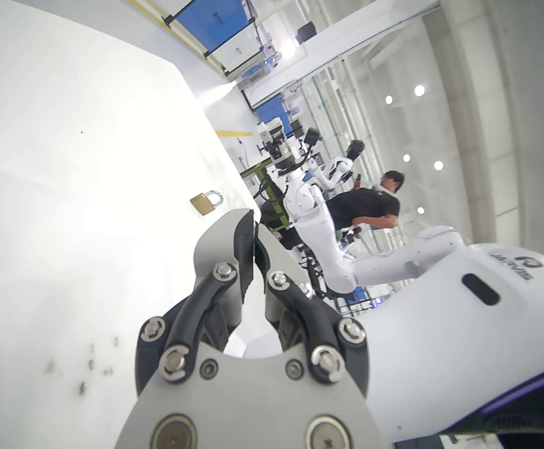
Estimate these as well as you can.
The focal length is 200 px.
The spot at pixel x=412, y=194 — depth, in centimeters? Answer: The distance from the camera to the spot at pixel x=412, y=194 is 463.6 centimeters.
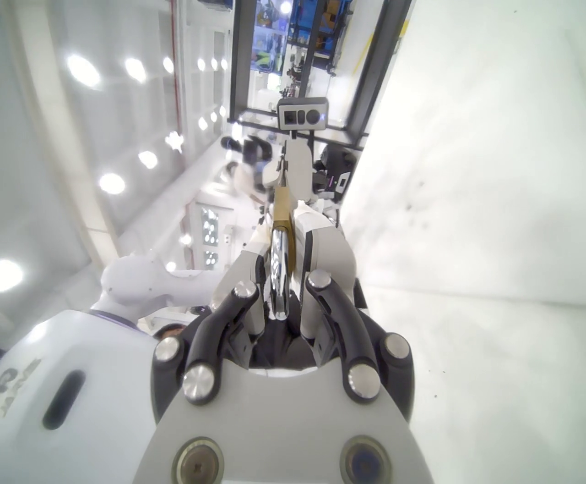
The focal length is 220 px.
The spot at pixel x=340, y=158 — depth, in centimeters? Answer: The distance from the camera to the spot at pixel x=340, y=158 is 223.5 centimeters.
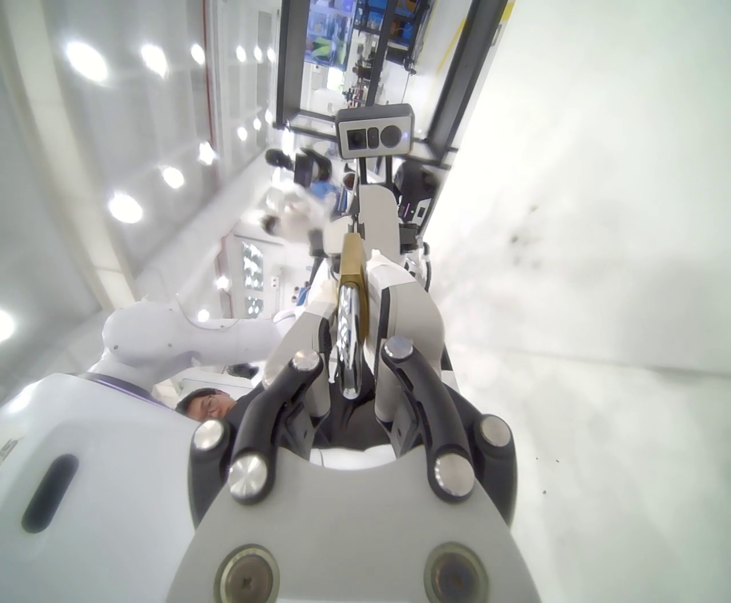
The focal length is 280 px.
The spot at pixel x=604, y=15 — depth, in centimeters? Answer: The distance from the camera to the spot at pixel x=604, y=15 is 19.2 centimeters.
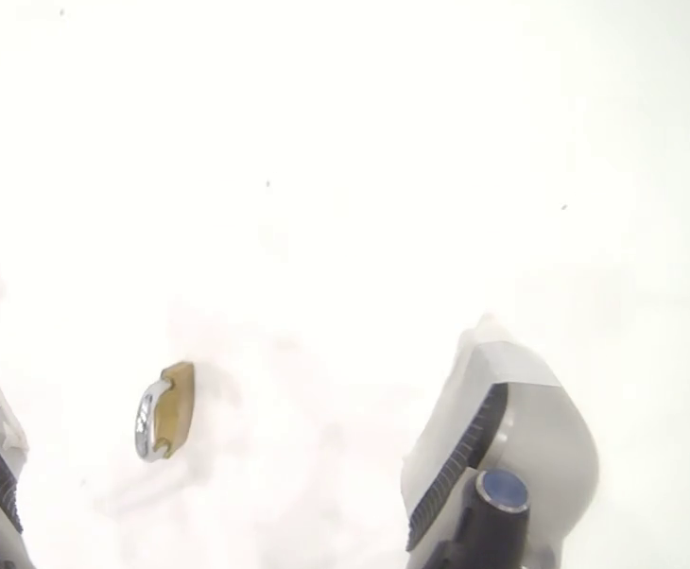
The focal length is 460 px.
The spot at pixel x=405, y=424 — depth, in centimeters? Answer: The distance from the camera to the spot at pixel x=405, y=424 is 23.9 centimeters.
